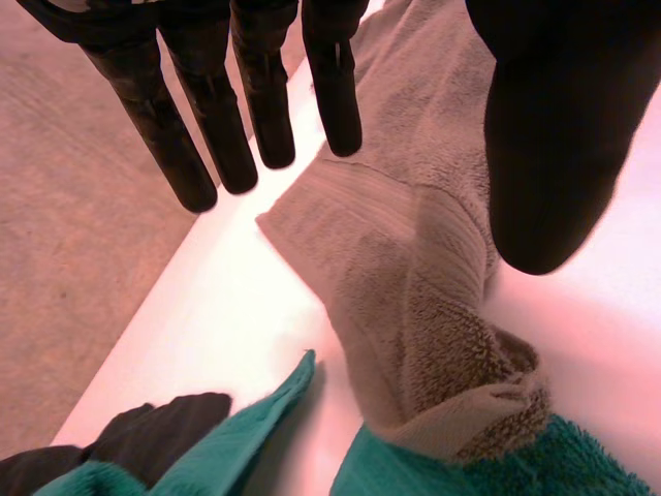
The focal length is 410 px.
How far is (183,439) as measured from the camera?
0.283 metres

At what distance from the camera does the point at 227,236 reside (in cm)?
54.8

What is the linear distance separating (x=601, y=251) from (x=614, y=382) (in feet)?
0.189

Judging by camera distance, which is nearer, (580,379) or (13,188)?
(580,379)

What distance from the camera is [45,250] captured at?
22.48 inches

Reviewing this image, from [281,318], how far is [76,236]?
44.5 cm

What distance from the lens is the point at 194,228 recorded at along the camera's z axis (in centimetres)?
69.2

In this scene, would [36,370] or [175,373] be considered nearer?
[175,373]

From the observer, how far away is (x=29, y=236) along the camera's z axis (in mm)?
559

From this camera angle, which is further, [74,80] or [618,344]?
[74,80]

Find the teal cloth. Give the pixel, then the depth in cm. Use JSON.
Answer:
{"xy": [259, 435], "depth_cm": 19.4}

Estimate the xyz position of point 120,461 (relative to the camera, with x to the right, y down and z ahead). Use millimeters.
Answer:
(-150, 149, 285)

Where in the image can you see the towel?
(413, 269)

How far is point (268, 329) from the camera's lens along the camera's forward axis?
32.2 centimetres

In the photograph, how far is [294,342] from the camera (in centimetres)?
28.3

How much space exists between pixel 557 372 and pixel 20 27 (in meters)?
0.746

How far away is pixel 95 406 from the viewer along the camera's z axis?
0.520 metres

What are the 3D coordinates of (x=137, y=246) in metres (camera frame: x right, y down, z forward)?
(-0.311, -0.008, 0.650)

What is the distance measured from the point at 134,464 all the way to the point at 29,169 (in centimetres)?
47.8
